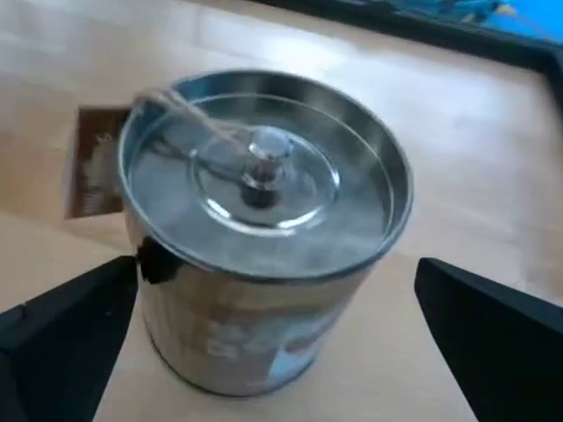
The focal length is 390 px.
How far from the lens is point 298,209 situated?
9.4cm

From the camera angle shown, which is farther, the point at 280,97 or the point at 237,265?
the point at 280,97

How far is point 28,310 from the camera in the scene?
0.07 metres

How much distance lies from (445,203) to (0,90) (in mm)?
276

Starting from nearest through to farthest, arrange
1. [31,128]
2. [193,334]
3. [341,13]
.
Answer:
1. [193,334]
2. [31,128]
3. [341,13]

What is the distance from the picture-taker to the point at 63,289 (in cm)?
7.7

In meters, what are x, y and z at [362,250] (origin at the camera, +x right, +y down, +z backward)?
(0.018, 0.009, -0.092)

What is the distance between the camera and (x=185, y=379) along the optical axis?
0.14 metres

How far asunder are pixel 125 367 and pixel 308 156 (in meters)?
0.10

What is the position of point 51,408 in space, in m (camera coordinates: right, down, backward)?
(-0.040, 0.035, -0.064)

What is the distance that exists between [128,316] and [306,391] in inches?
3.27

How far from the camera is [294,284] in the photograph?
8.4 cm

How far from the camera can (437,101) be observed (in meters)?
0.30

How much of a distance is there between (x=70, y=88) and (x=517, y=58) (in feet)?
1.19

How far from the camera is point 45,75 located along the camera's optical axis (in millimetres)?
241

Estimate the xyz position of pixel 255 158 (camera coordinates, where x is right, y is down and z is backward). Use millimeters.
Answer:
(-6, -13, -94)

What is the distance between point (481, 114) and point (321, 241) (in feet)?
0.85

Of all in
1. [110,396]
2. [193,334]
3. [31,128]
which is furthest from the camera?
[31,128]

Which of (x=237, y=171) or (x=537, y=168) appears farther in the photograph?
(x=537, y=168)

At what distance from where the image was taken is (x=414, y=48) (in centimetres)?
34.6

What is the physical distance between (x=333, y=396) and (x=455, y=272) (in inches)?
3.12

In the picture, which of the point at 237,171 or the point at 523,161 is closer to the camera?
the point at 237,171

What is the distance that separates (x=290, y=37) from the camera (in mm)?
324
